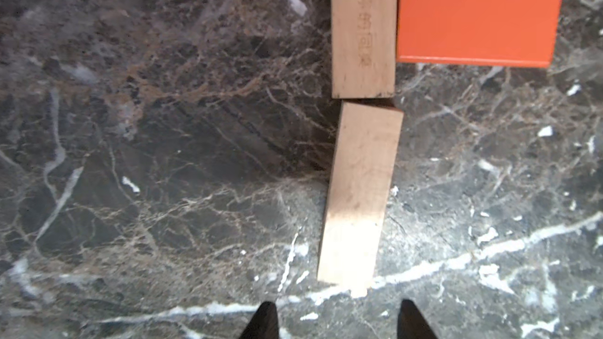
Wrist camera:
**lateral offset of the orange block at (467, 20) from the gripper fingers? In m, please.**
right by 0.05 m

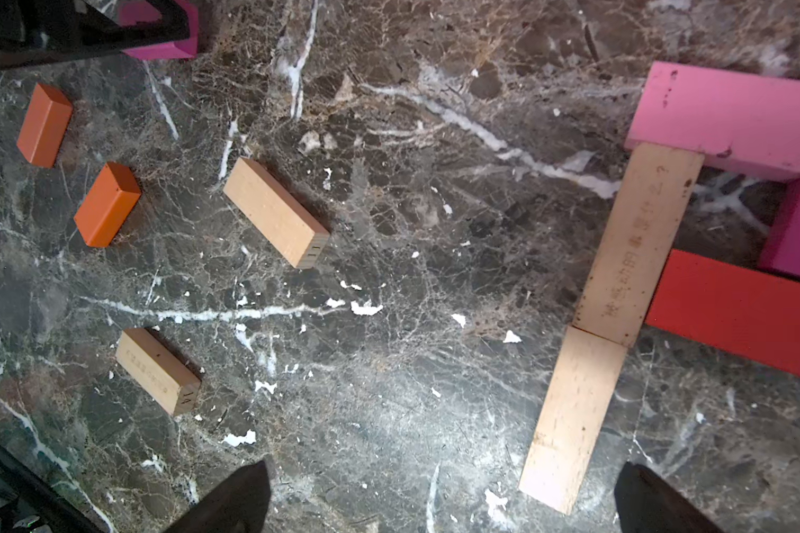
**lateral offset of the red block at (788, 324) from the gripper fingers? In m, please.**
right by 0.12 m

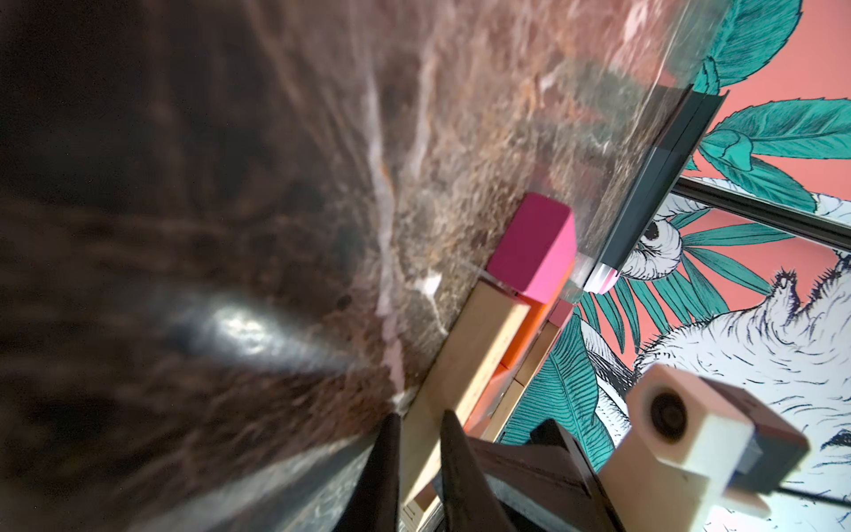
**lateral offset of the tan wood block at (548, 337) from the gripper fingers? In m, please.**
right by 0.15 m

